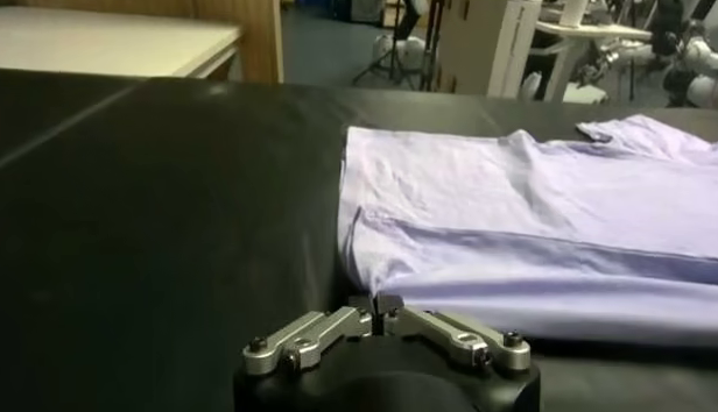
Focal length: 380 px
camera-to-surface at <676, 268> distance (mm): 275
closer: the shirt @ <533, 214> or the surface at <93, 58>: shirt @ <533, 214>
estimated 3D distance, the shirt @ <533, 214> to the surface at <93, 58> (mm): 787
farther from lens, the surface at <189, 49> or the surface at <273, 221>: surface at <189, 49>
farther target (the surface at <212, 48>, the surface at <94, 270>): surface at <212, 48>
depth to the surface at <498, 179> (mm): 382
